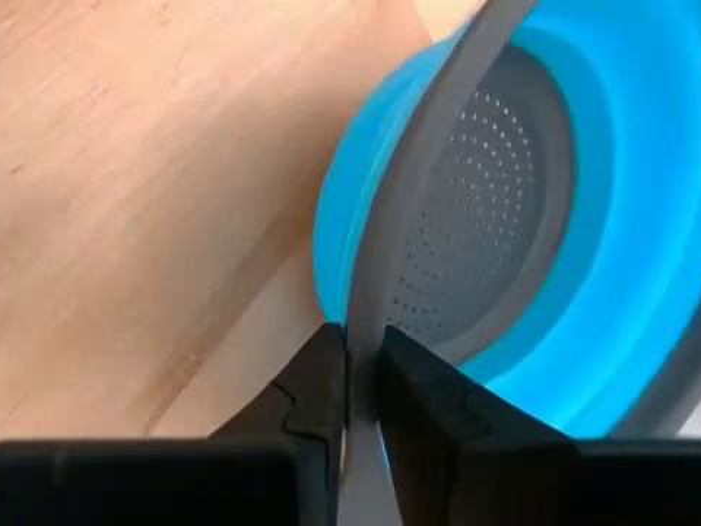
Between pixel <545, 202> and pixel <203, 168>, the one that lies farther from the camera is pixel <545, 202>.
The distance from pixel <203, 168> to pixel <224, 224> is 2.0 cm.
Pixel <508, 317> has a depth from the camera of 19.4 cm.
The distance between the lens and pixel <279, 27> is 16.8 cm.
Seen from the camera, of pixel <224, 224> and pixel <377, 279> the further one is pixel <224, 224>.
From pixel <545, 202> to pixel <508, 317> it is 4.7 cm.
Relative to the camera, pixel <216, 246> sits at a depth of 15.9 cm.
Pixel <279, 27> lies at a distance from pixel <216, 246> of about 8.2 cm.
